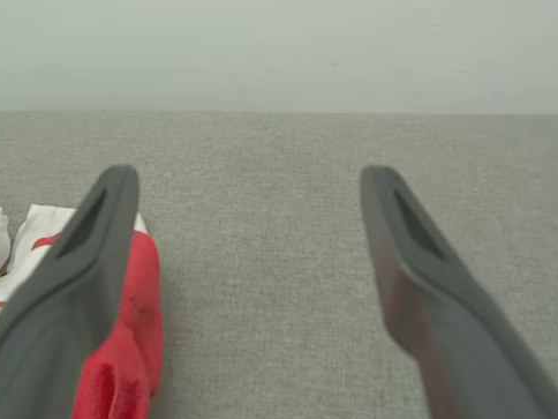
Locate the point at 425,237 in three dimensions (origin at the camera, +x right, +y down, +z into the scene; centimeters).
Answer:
(2.3, 0.4, 9.1)

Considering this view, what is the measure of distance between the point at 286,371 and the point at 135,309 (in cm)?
7.7

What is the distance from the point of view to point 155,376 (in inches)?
9.98

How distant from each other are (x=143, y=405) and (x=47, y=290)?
0.151 meters

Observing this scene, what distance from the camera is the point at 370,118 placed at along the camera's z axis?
0.478m

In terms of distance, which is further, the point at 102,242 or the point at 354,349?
the point at 354,349

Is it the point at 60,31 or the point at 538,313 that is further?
the point at 60,31

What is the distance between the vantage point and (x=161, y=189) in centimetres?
38.4

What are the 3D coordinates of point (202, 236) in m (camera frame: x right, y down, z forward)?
(-0.047, 0.015, 0.346)

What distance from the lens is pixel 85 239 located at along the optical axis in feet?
0.286

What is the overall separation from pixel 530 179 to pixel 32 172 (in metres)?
0.356

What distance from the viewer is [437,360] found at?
0.259 ft

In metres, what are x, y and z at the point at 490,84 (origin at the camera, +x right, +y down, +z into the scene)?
(0.232, -0.138, 0.622)

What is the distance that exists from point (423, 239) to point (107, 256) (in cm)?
4.9

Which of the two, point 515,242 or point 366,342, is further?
point 515,242

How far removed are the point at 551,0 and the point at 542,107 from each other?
121 mm

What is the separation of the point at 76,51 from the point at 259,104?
22.7 centimetres

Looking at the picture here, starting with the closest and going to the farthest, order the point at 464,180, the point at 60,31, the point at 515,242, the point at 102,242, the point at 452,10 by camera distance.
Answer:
the point at 102,242 < the point at 515,242 < the point at 464,180 < the point at 452,10 < the point at 60,31

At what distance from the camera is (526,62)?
604mm

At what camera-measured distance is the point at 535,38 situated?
1.923 ft

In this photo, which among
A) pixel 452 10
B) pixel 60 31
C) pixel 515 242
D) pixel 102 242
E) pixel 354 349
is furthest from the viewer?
pixel 60 31

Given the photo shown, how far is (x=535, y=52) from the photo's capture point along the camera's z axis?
1.953 ft

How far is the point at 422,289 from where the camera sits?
8.3cm
